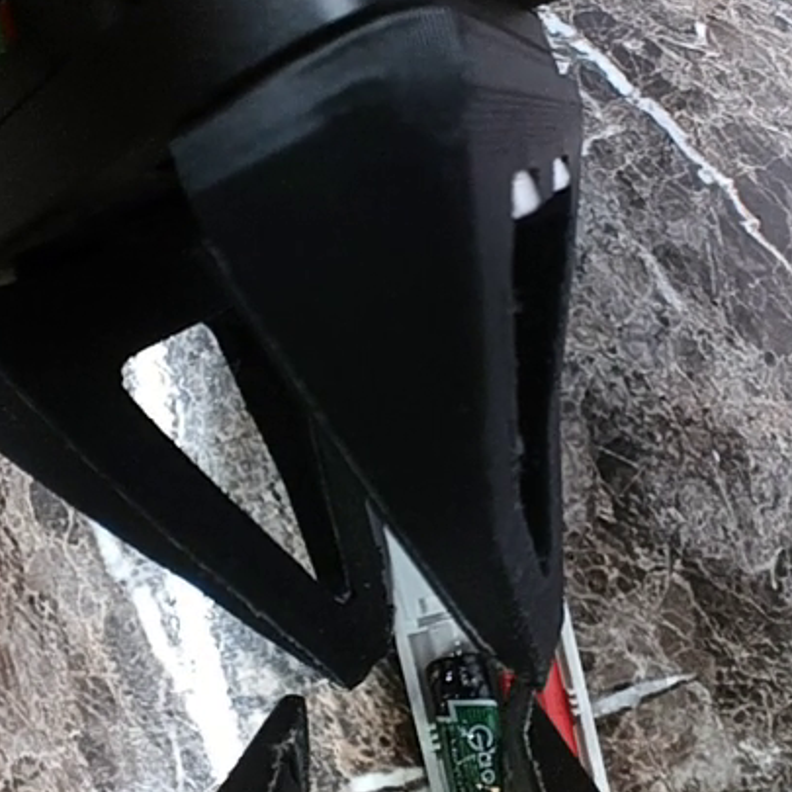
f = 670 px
Question: How far laterally do the gripper fingers have to travel to be aligned with the dark green battery in millimeters?
Answer: Right by 9mm.

Question: What's the z-distance of the dark green battery from the camera in millimeters?
Answer: 101mm.

